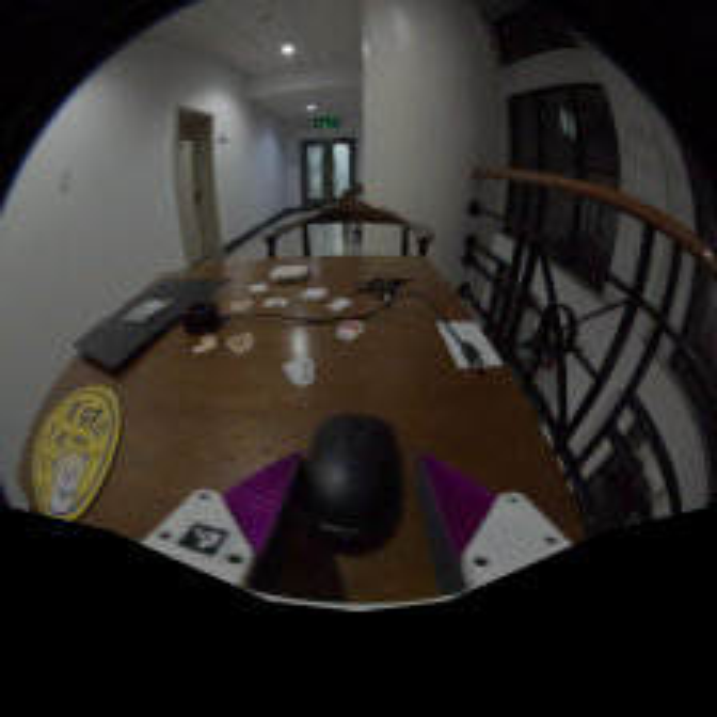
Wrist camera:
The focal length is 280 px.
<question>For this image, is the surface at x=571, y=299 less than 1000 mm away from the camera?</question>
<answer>no</answer>
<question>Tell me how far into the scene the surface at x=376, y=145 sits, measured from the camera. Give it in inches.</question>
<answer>48.9 in</answer>
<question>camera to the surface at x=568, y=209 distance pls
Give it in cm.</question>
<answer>261.3 cm</answer>
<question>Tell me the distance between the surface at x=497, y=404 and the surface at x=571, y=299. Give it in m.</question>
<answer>3.054 m</answer>
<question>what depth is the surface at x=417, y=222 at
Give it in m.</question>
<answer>1.340 m</answer>
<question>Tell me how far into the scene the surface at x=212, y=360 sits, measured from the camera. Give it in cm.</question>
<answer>30.6 cm</answer>
